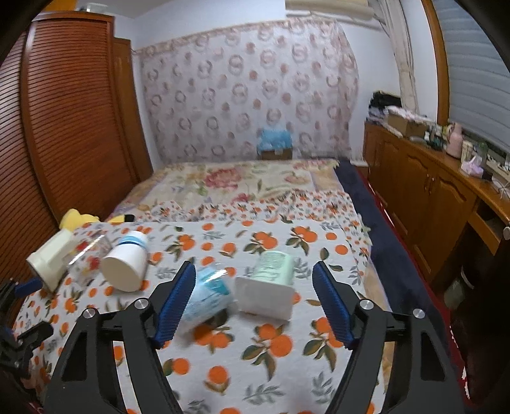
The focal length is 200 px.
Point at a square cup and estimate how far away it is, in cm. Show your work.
Position in the image: (268, 283)
Endpoints: (235, 278), (294, 288)
Span in the image = √((294 - 235)² + (288 - 278)²) = 60 px
True span ≈ 5.8 cm
Depth = focal length · true span / span in the image = 200 · 5.8 / 60 = 19.3 cm
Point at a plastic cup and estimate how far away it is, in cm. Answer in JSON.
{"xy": [207, 293], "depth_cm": 18.5}
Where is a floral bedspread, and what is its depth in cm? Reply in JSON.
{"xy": [239, 182], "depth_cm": 114.4}
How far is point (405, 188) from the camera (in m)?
1.12
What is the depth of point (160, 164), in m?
2.20
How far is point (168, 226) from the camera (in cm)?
36.9
